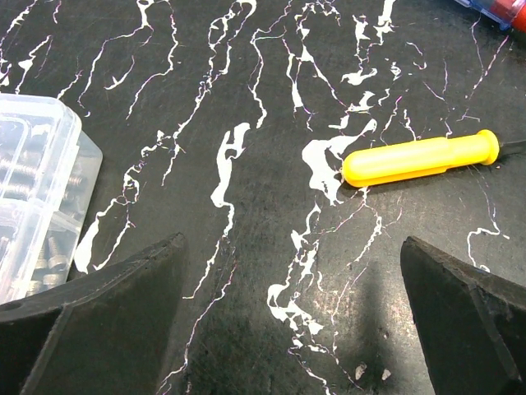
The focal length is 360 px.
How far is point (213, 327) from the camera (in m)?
0.164
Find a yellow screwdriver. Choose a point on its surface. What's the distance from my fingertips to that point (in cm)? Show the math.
Where the fingertips would meet: at (294, 243), depth ≈ 14.9 cm
Yellow screwdriver: at (421, 158), depth ≈ 18.1 cm
Forward = object depth - fingertip depth = 18.1 - 14.9 = 3.2 cm
Right of the fingertips ≈ 6.4 cm
Down from the fingertips ≈ -3.9 cm
Total distance = √(forward² + right² + down²) = √(3.2² + 6.4² + (-3.9)²) = 8.1 cm
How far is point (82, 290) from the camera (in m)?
0.087
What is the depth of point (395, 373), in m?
0.159
